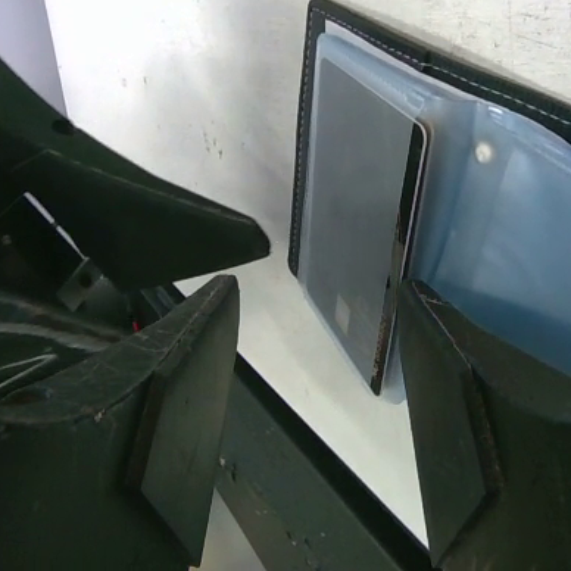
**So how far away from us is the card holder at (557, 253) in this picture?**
112mm

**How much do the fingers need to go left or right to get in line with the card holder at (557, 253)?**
47mm to the right

